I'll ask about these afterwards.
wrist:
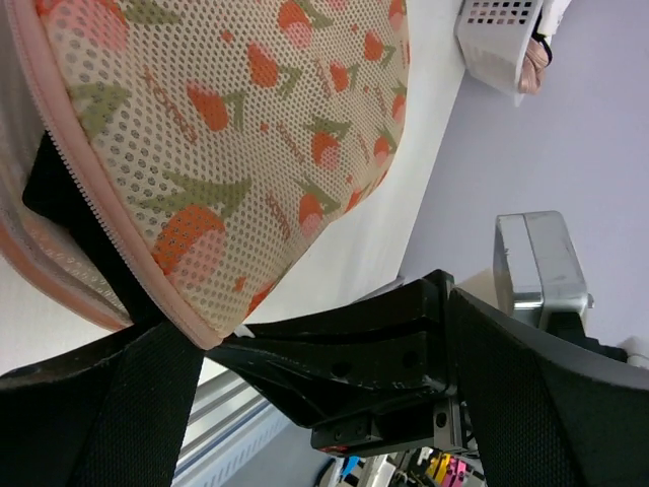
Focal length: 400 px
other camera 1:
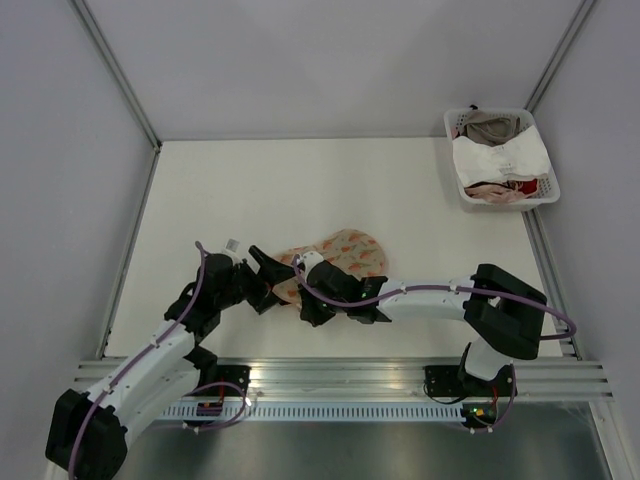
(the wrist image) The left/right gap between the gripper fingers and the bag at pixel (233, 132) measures 29 millimeters left.
